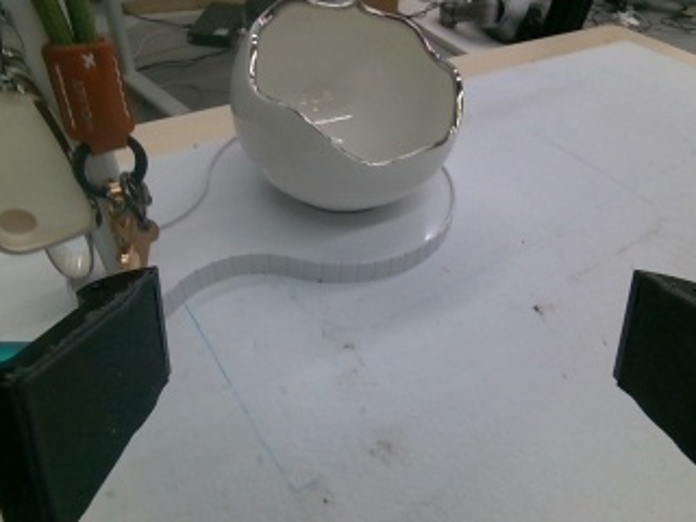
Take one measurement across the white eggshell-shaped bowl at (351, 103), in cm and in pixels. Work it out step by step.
Real size ≈ 13.2 cm
Opposite edges: (231, 105), (462, 105)
Size in pixels = 462 - 231 = 231 px
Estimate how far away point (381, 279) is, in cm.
27.7
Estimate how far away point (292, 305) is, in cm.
25.9
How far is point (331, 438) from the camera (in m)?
0.208
